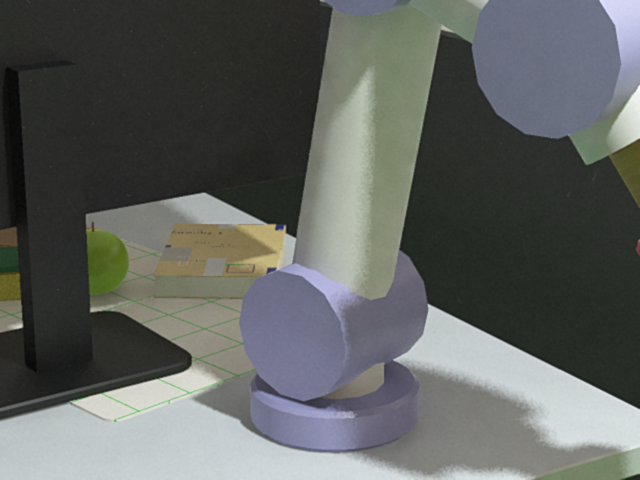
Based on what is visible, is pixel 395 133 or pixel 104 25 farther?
pixel 104 25

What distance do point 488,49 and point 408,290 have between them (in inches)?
11.84

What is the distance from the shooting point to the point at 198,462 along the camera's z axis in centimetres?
118.6

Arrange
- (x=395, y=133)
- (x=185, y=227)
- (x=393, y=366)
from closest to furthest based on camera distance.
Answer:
(x=395, y=133), (x=393, y=366), (x=185, y=227)

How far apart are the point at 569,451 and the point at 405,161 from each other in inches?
10.63

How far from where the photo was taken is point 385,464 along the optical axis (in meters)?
1.182

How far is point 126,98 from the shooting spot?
52.96 inches

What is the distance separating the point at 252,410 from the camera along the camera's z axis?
1246 millimetres

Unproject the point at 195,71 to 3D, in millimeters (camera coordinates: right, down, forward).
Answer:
(-114, -155, 1380)

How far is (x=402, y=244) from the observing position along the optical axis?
186.2 cm

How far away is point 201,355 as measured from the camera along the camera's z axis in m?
1.396

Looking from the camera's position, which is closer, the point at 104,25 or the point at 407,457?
the point at 407,457

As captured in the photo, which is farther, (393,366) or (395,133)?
(393,366)

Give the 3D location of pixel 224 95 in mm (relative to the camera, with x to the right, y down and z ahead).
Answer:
(-89, -135, 1405)

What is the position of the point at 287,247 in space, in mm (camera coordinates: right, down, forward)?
(-37, 9, 1720)

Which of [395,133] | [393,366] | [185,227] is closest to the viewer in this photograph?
[395,133]

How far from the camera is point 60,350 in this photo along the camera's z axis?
1.338 m

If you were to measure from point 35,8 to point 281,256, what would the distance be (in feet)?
1.518

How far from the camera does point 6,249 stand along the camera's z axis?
1586mm

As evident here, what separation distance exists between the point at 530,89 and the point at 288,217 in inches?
45.12

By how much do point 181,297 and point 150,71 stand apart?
0.287 m

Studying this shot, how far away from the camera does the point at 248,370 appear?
1361mm

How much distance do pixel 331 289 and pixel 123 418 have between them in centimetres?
22.5
